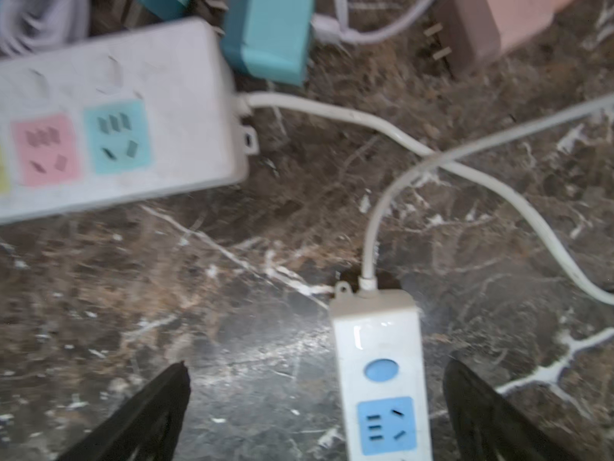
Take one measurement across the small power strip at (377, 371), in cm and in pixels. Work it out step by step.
Real size ~ 5.0 cm
Edges: (339, 375), (423, 367)
Apparent size = sqrt((423 - 339)**2 + (375 - 367)**2) = 84 px
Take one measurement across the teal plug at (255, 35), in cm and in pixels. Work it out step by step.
Real size ~ 4.8 cm
Edges: (224, 31), (309, 43)
Apparent size = sqrt((309 - 224)**2 + (43 - 31)**2) = 86 px
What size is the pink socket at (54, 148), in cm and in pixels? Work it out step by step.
Real size ~ 3.3 cm
Edges: (18, 156), (75, 145)
Apparent size = sqrt((75 - 18)**2 + (156 - 145)**2) = 58 px
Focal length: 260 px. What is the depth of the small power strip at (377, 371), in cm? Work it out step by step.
Depth = focal length * real size / apparent size = 260 * 5.0 / 84 = 15.5 cm
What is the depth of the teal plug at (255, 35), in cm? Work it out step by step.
Depth = focal length * real size / apparent size = 260 * 4.8 / 86 = 14.5 cm
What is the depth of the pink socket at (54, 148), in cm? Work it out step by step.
Depth = focal length * real size / apparent size = 260 * 3.3 / 58 = 14.8 cm
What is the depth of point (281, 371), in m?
0.185
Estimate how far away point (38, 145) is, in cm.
14.5
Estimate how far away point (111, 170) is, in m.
0.146
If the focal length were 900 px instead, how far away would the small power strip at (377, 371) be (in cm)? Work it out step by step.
Depth = focal length * real size / apparent size = 900 * 5.0 / 84 = 53.6 cm
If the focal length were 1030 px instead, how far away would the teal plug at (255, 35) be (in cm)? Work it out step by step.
Depth = focal length * real size / apparent size = 1030 * 4.8 / 86 = 57.5 cm
